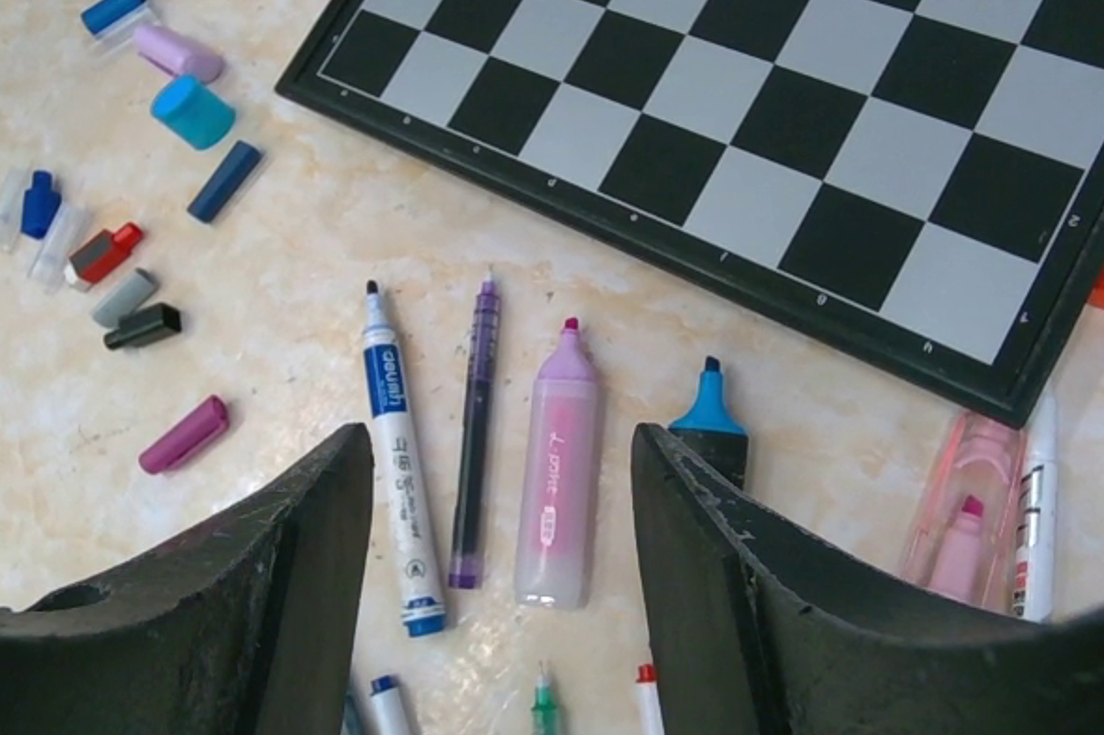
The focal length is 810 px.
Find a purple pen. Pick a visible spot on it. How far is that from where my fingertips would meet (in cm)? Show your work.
Where the fingertips would meet: at (502, 445), depth ≈ 14.9 cm
Purple pen: at (466, 565), depth ≈ 28.9 cm
Forward = object depth - fingertip depth = 28.9 - 14.9 = 14.0 cm
Right of the fingertips ≈ -1.7 cm
Down from the fingertips ≈ 6.3 cm
Straight-line distance = sqrt(forward^2 + right^2 + down^2) = sqrt(14.0^2 + (-1.7)^2 + 6.3^2) = 15.4 cm
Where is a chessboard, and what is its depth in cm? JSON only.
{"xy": [829, 83], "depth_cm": 28.7}
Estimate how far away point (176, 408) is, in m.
0.350
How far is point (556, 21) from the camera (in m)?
0.326
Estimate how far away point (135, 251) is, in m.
0.382
